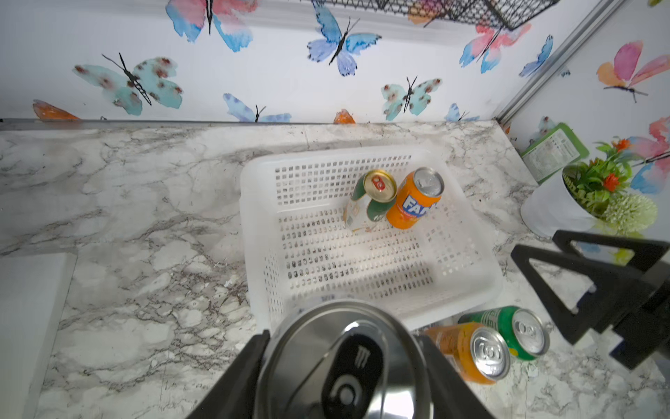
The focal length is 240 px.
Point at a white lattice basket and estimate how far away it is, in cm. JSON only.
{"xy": [426, 271], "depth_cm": 43.4}
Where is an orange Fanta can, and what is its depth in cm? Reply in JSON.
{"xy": [422, 186], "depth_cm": 36.6}
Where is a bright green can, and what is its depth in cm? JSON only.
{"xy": [517, 323], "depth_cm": 31.3}
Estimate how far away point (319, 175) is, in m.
0.40
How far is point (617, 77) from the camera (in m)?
0.51
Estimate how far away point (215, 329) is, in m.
0.33
